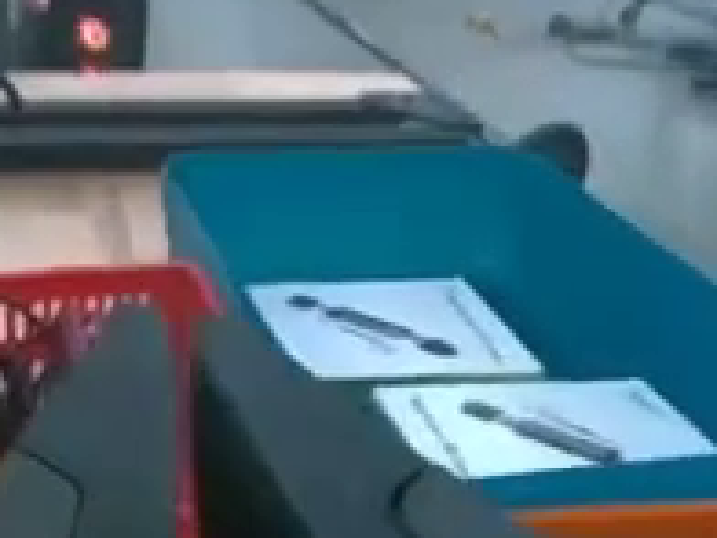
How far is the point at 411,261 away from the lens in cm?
61.4

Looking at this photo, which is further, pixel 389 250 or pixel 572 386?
pixel 389 250

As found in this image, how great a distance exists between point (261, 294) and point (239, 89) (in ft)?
1.083

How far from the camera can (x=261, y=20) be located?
13.062 feet

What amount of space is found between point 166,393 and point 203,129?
2.177 ft

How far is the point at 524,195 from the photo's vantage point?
0.610 m

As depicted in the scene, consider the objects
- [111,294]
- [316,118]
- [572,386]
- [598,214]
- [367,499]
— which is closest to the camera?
[367,499]

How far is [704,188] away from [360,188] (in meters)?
3.066

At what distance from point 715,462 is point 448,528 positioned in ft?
1.097

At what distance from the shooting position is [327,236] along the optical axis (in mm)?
591

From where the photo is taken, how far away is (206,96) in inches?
31.82

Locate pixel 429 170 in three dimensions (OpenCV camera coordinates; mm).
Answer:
(32, -49, 602)

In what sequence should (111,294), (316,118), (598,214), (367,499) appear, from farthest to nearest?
(316,118)
(598,214)
(111,294)
(367,499)

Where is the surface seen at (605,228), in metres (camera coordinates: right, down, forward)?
(0.104, -0.019, 0.554)

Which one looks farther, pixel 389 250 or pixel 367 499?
pixel 389 250

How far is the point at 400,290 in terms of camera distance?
57.2 centimetres

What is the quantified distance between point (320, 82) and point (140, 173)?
230mm

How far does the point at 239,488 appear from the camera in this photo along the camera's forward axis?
0.280ft

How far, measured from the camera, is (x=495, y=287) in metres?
0.621

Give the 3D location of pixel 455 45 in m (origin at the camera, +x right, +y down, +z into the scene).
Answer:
(0.331, -0.806, 4.388)

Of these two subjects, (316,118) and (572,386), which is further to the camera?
(316,118)

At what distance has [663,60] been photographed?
451.0 cm

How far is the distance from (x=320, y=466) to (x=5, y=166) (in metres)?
0.639
